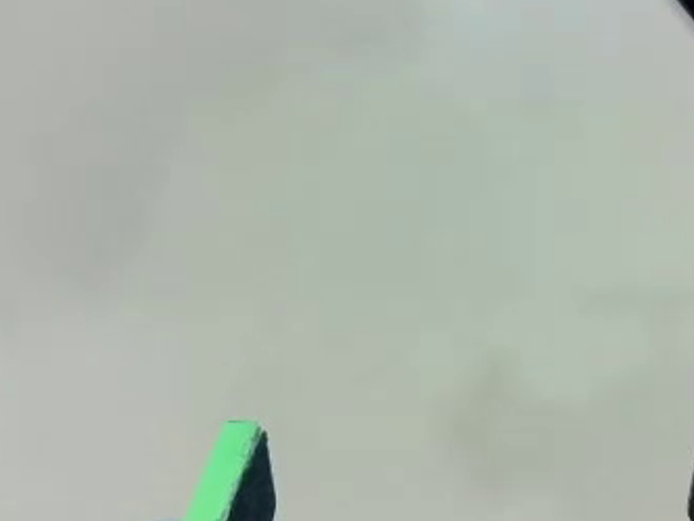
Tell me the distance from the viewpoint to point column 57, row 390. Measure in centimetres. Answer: 35.8
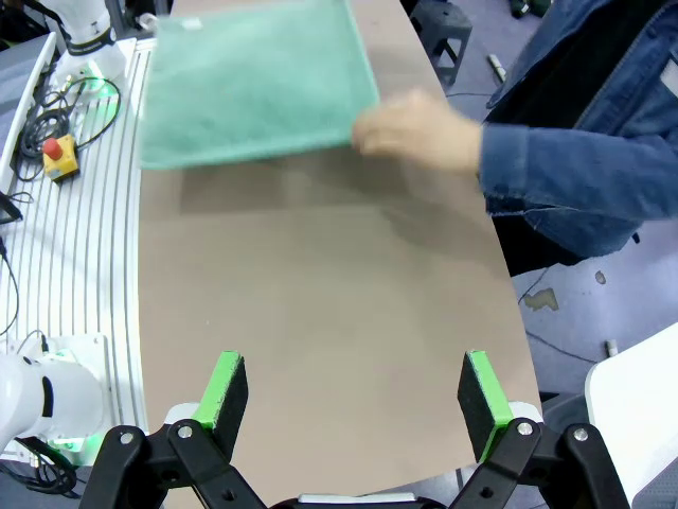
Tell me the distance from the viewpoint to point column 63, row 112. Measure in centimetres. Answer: 70.6
